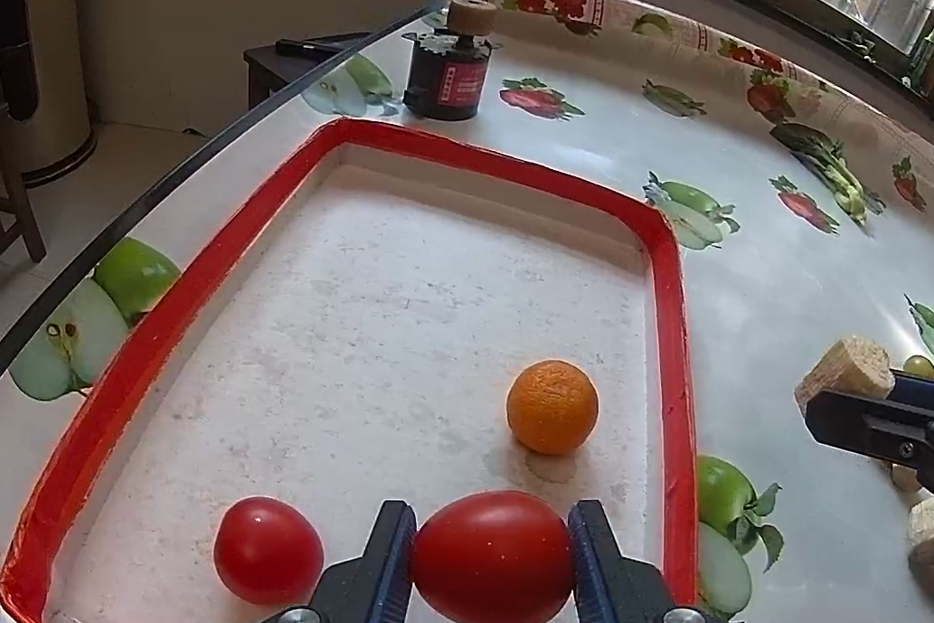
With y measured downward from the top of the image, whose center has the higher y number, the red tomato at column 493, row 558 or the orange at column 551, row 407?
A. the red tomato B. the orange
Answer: A. the red tomato
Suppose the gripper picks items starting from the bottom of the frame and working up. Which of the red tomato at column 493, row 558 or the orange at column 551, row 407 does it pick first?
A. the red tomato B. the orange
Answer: A. the red tomato
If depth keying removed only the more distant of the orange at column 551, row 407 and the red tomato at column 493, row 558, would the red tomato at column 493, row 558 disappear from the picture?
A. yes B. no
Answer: B. no
